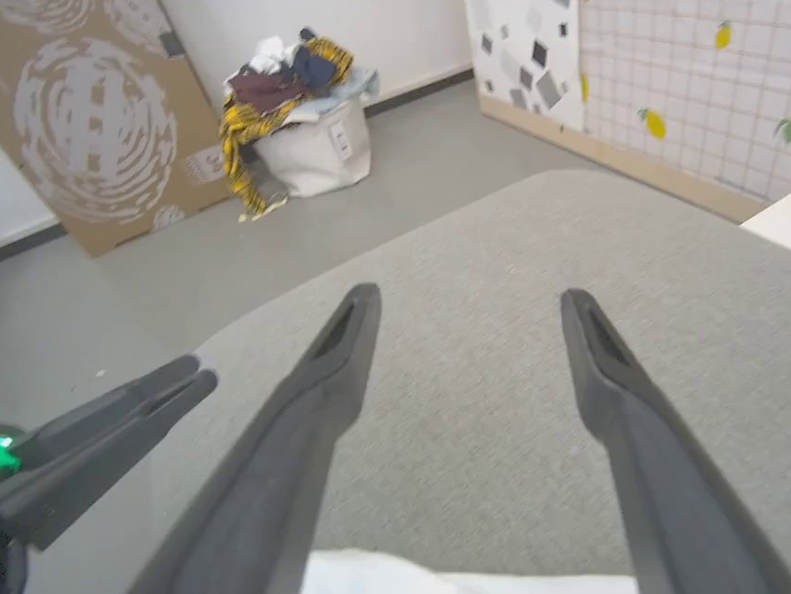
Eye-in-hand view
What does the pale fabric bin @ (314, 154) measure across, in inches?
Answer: 8.5 in
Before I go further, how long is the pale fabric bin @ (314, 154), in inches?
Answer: 12.8 in
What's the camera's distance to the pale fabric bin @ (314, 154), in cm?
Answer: 137.1 cm
